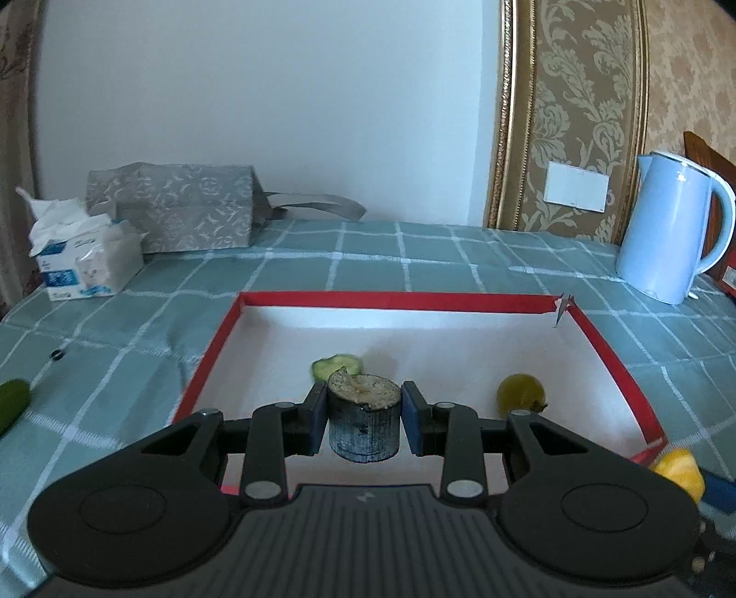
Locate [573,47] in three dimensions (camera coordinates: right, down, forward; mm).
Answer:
(434, -541, 459)

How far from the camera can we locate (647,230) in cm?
39.6

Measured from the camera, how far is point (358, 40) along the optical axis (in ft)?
1.807

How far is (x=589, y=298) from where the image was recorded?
39.0 cm

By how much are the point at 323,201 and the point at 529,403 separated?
0.459 m

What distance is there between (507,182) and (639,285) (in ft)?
1.072

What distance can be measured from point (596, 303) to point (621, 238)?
0.467 m

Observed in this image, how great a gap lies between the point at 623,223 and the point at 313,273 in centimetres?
74.6

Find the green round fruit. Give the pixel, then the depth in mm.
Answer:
(520, 391), 208 mm

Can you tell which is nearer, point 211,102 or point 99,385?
point 99,385

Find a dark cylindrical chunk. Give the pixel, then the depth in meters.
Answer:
(363, 421), 0.125 meters

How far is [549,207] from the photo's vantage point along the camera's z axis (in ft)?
2.117

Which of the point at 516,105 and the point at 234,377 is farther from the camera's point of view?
the point at 516,105

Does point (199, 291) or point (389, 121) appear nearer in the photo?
point (199, 291)

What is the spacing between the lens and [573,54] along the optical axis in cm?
46.8

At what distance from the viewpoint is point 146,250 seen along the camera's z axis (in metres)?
0.425

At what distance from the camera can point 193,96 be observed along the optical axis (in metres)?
0.591

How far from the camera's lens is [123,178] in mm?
394

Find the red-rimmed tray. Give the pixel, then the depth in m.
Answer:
(612,363), 0.230 m

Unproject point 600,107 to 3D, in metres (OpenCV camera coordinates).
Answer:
(0.511, -0.433, 0.521)
